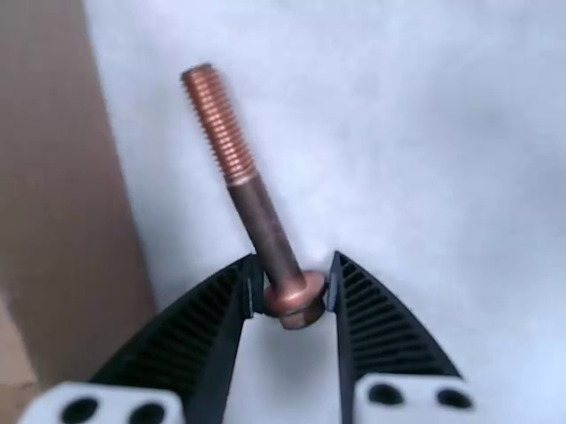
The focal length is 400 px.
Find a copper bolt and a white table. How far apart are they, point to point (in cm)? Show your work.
Copper bolt: pixel (251, 199), depth ≈ 12.0 cm
White table: pixel (424, 133), depth ≈ 11.7 cm
Offset across the image ≈ 5.4 cm
Depth offset = 12.0 − 11.7 = 0.3 cm
Distance = √(offset across the image² + depth offset²) = √(5.4² + 0.3²) = 5.4 cm
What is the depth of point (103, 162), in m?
0.117
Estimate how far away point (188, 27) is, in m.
0.109
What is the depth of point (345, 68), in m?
0.111
